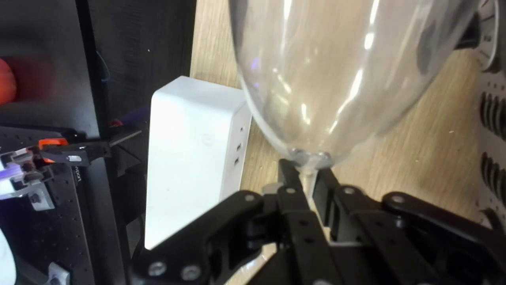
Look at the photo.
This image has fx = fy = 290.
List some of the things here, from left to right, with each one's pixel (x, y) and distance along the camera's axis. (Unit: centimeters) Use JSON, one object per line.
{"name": "orange and black clamp", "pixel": [58, 150], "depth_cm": 30.2}
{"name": "white rectangular box", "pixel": [199, 130], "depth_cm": 23.9}

